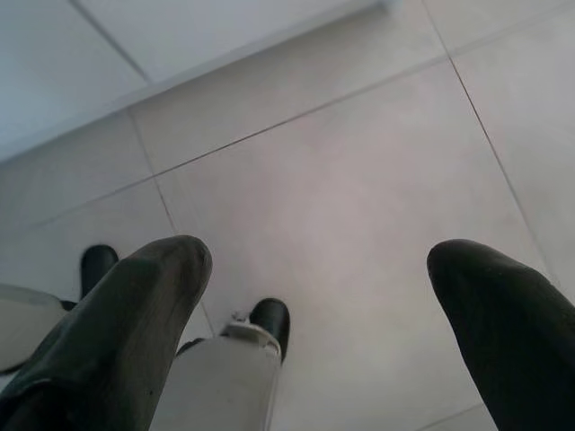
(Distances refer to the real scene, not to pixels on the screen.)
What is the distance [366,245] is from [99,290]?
0.542 metres

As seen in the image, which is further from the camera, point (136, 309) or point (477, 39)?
point (477, 39)

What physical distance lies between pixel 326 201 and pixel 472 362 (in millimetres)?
514

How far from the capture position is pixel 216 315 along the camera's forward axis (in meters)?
0.606

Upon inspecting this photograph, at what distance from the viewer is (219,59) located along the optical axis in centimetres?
53.0

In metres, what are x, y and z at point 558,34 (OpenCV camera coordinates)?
(0.425, -0.280, 0.571)

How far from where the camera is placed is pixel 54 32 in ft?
1.193

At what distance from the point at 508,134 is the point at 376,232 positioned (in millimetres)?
260

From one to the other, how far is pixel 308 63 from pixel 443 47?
8.71 inches

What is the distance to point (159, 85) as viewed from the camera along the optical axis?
0.536 meters

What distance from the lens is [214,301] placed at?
1.997 feet

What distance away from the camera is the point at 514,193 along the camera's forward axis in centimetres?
57.0

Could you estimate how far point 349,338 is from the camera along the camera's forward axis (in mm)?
580

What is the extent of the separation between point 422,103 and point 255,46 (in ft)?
0.924

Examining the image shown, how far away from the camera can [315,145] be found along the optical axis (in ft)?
1.958

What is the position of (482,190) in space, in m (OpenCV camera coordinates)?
(0.307, -0.034, 0.575)

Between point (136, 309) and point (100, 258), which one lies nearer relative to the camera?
point (136, 309)

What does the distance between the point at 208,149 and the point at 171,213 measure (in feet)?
0.422

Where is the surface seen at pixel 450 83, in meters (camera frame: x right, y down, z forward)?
(0.263, -0.208, 0.586)

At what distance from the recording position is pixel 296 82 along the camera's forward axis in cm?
60.5
